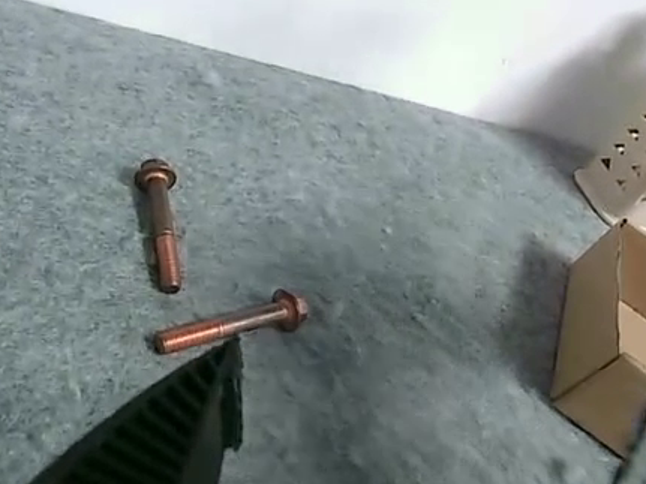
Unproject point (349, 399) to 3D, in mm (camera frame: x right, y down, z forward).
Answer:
(12, 72, 309)

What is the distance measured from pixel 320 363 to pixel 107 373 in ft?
0.33

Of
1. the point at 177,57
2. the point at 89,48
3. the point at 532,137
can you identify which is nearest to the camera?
the point at 89,48

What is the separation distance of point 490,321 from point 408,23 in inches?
9.31

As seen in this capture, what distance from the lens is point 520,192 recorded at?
1.769ft

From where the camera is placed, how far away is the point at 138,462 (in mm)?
94

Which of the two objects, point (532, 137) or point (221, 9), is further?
point (532, 137)

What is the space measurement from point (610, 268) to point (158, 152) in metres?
0.28

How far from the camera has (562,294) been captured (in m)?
0.46

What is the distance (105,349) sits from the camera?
0.870ft

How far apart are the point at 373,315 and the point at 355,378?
46mm

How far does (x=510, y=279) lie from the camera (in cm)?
44.4

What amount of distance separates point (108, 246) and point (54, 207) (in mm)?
31

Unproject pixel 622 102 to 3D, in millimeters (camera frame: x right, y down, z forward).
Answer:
(271, -126, 636)

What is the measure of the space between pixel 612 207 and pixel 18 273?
0.48 meters

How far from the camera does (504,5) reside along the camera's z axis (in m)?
0.52

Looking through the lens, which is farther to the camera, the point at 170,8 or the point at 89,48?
the point at 170,8

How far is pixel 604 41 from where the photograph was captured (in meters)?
0.57

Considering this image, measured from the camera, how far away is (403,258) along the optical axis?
404 millimetres

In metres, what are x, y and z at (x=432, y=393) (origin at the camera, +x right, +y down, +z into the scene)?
(0.054, 0.075, 0.337)

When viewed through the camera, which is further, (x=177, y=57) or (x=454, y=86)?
(x=454, y=86)

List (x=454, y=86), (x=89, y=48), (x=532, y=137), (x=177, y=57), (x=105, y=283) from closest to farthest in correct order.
(x=105, y=283)
(x=89, y=48)
(x=177, y=57)
(x=454, y=86)
(x=532, y=137)

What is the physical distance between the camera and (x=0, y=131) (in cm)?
32.1
